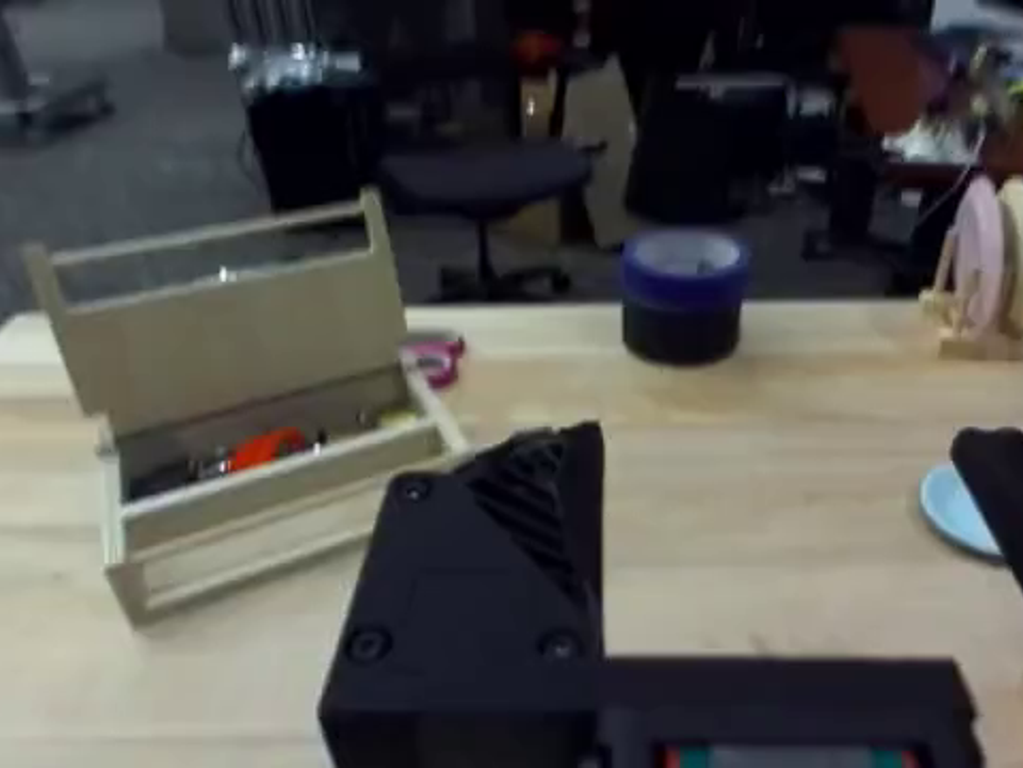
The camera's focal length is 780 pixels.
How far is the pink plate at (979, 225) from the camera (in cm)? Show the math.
True size ≈ 11.5 cm
Opposite edges: (979, 178), (979, 333)
Size in pixels = 333 − 178 = 155 px
Depth = focal length × true size ÷ size in pixels = 780 × 11.5 ÷ 155 = 57.9 cm
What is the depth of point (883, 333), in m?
0.63
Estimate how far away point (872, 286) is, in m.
2.64
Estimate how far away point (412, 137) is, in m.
3.25
